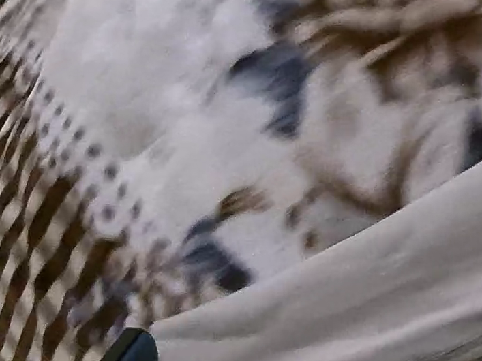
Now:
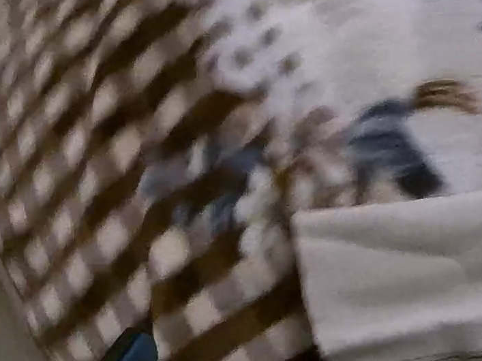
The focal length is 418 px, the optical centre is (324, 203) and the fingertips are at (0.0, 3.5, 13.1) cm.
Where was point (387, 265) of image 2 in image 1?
[214, 349]
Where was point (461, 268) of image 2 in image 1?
[266, 342]
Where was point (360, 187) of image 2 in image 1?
[195, 293]
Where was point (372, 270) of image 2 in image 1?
[205, 355]
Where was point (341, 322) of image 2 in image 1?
out of view
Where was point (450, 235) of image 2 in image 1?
[253, 318]
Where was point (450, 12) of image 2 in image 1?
[237, 125]
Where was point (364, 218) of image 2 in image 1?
[189, 320]
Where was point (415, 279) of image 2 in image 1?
[235, 356]
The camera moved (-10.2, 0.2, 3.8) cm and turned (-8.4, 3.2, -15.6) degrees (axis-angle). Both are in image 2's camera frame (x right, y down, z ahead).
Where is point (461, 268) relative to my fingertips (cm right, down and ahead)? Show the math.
In image 1: (266, 342)
Lens distortion: small
Without the rotation = (266, 342) rotated by (8.4, -3.2, 15.6) degrees = (218, 255)
Disparity in x = 218 − 461 = -243 px
Pixels from centre = 218 − 324 = -106 px
Depth = (focal length × move right − pixels from centre × move ahead) / disparity = (418 × (-10.2) − (-106) × 3.8) / (-243) = (-4263.6 − (-402.8)) / (-243) = -3860.8 / (-243) = 15.9 cm
Right of the camera ≈ 5.5 cm
Down from the camera ≈ 2.6 cm
From the fingertips = (right, down, depth) − fingertips = (5.5, 2.6, 15.9) − (0.0, 3.5, 13.1) = (5.5, -0.9, 2.8) cm
Would closing now pinch that exact spot? no
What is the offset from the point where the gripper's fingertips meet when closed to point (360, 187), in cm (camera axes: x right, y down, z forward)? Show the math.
In image 1: (195, 293)
Lens distortion: small
Without the rotation = (195, 293) rotated by (8.4, -3.2, 15.6) degrees = (160, 191)
Disparity in x = 160 − 360 = -200 px
Pixels from centre = 160 − 324 = -164 px
Depth = (focal length × move right − pixels from centre × move ahead) / disparity = (418 × (-10.2) − (-164) × 3.8) / (-200) = (-4263.6 − (-623.2)) / (-200) = -3640.4 / (-200) = 18.2 cm
Right of the camera = (x − centre x) × depth / focal length = (360 − 324) × 18.2 / 418 = 1.6 cm
Down from the camera = (y − centre y) × depth / focal length = (187 − 203) × 18.2 / 418 = -0.7 cm
From the fingertips = (right, down, depth) − fingertips = (1.6, -0.7, 18.2) − (0.0, 3.5, 13.1) = (1.6, -4.2, 5.1) cm
Would closing now pinch that exact spot? no
